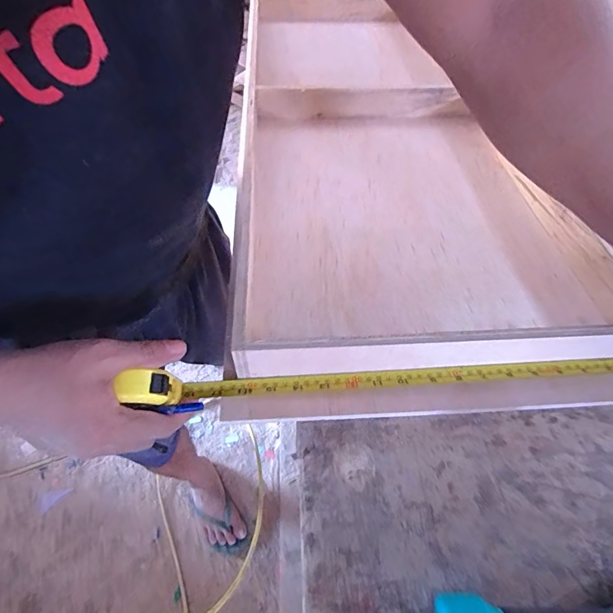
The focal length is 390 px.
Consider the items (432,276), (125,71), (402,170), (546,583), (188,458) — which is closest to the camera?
(125,71)

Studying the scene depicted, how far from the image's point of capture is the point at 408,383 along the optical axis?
0.38 meters

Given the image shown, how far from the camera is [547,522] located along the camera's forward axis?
1.030 feet

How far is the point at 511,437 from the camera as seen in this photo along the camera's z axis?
0.36 meters

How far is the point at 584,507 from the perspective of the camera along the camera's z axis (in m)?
0.32

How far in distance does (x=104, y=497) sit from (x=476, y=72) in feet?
4.04

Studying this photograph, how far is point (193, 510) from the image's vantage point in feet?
3.42

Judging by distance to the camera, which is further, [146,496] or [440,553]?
[146,496]

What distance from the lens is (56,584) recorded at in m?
0.94

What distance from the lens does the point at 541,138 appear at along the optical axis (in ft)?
0.89

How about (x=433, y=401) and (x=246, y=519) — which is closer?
(x=433, y=401)

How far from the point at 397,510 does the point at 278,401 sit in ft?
0.45

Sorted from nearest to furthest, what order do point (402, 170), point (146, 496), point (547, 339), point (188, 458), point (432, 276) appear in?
point (547, 339) → point (432, 276) → point (402, 170) → point (188, 458) → point (146, 496)

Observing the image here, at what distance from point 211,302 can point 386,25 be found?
819 mm

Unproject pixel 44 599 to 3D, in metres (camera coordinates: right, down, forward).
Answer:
(-0.614, 0.689, 0.921)

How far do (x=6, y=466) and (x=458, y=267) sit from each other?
131.1cm

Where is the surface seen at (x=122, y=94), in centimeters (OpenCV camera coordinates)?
(-9.5, -11.0, 20.6)

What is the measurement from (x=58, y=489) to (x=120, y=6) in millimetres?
1246

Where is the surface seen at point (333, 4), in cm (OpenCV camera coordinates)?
(6.8, -76.4, 100.6)

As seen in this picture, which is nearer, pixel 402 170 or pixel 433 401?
pixel 433 401

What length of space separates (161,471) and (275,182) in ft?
2.34

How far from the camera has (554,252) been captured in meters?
0.50

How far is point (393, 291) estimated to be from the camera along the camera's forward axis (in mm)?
451
